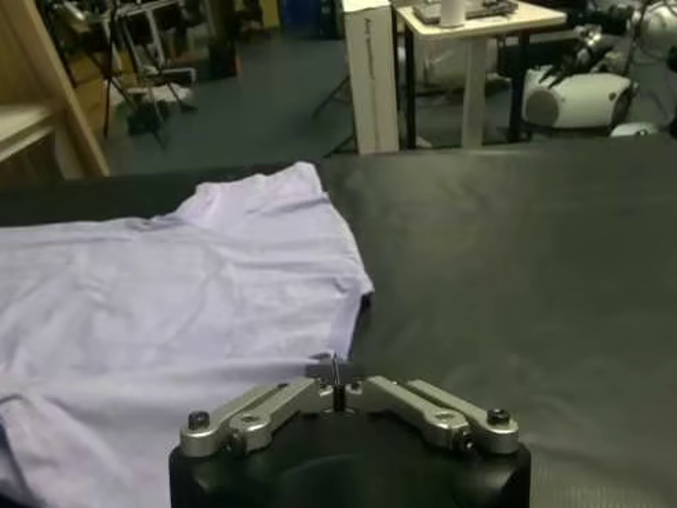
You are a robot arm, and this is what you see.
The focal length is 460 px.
please estimate depth for the spot at (122, 162)
Give it in centimetres.
Answer: Around 311.5 cm
What distance separates the spot at (425, 238) from the camera in centimetres?
Answer: Around 42.2 cm
At what distance from the camera does the spot at (600, 271) appear in centimetres?
Answer: Around 36.0 cm
Camera distance of the spot at (309, 130) in centimetres?
Answer: Around 313.4 cm
